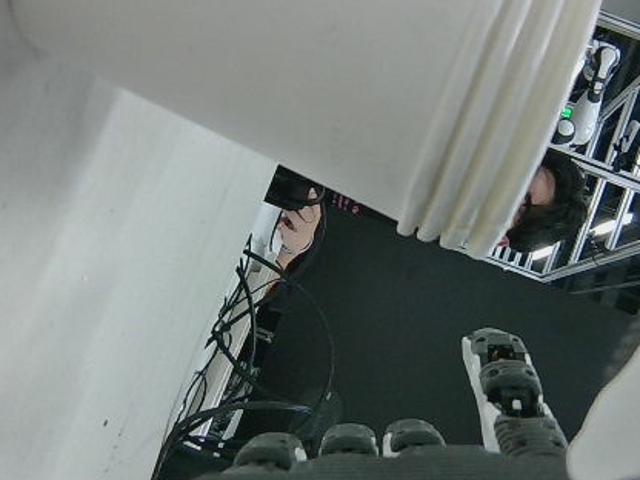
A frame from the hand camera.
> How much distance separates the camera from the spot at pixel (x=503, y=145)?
From where the picture was taken, the spot at pixel (x=503, y=145) is about 14.6 centimetres away.
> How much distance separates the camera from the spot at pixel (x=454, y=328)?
From where the picture was taken, the spot at pixel (x=454, y=328) is about 67.0 centimetres away.
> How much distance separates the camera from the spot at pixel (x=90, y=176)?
From where the picture was taken, the spot at pixel (x=90, y=176) is about 25.2 centimetres away.
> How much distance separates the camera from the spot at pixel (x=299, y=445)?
From where the picture was taken, the spot at pixel (x=299, y=445) is about 15.6 centimetres away.
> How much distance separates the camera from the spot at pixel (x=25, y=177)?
From where the picture was taken, the spot at pixel (x=25, y=177) is about 21.4 centimetres away.
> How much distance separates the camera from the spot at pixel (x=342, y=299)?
From where the picture was taken, the spot at pixel (x=342, y=299) is about 69.8 centimetres away.
